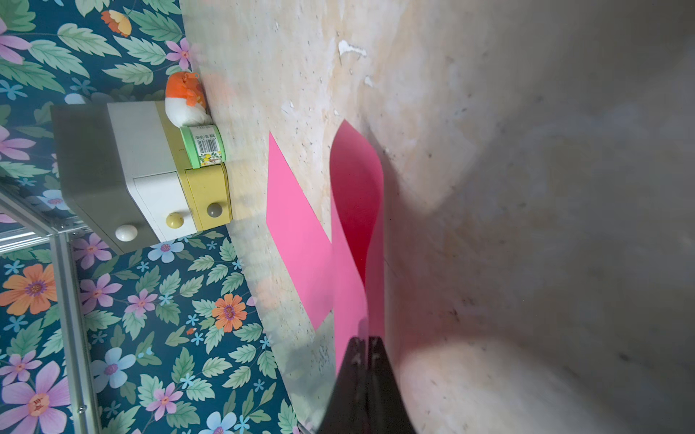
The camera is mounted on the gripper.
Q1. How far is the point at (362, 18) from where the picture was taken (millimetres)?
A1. 95

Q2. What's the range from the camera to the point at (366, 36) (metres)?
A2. 0.096

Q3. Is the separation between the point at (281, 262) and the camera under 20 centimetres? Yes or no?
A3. no

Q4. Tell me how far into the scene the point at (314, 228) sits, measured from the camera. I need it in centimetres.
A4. 19.1

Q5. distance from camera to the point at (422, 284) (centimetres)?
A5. 10.8

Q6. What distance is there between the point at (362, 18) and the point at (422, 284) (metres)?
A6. 0.105

